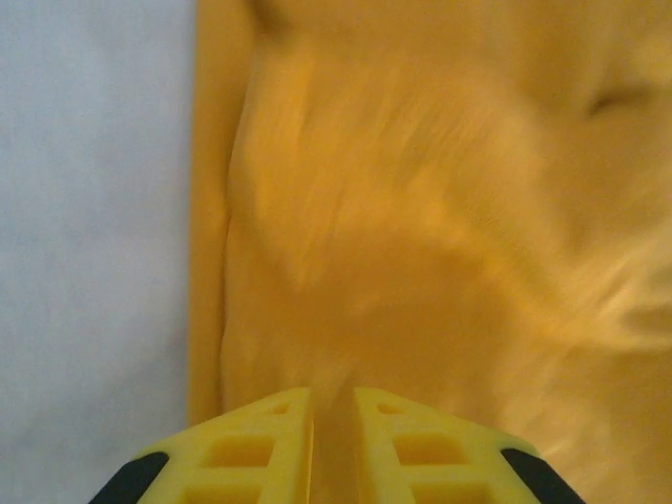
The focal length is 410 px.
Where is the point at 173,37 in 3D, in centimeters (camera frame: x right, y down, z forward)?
(-5.3, -7.3, 13.8)

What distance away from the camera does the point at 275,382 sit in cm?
12.1

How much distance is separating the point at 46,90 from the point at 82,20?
2.7 cm

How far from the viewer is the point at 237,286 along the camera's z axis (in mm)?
126

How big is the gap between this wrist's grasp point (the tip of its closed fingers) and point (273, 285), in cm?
4.7

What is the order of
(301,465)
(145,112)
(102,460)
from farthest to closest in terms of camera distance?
1. (145,112)
2. (102,460)
3. (301,465)

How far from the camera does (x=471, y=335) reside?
137mm

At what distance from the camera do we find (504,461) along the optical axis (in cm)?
6.0

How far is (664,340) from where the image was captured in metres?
0.152

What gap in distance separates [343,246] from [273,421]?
0.226 feet

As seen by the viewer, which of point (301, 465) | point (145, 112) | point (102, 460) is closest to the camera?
point (301, 465)

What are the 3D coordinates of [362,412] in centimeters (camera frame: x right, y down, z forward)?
(0.6, 3.0, 7.8)

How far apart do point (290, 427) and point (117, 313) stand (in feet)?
0.239

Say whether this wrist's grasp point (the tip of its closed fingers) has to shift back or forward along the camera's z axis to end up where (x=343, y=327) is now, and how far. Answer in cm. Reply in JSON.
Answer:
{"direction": "forward", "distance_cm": 3.6}

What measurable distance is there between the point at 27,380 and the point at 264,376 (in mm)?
62

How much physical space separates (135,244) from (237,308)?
36 mm

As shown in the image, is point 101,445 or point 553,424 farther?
point 553,424

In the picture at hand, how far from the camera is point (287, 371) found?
0.122 meters

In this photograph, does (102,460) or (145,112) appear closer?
(102,460)

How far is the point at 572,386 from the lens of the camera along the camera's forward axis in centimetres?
14.5

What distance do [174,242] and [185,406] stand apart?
1.93 inches

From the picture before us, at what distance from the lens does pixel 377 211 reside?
0.136 m

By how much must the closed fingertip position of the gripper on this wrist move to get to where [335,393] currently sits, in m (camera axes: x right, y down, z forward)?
(0.001, 0.007, 0.031)

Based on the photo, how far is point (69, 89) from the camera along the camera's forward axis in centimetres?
12.5

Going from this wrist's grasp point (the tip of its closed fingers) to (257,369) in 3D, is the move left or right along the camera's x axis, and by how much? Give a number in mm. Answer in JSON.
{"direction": "left", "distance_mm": 22}

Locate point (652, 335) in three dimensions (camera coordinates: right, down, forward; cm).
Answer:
(12.0, 3.0, 15.1)
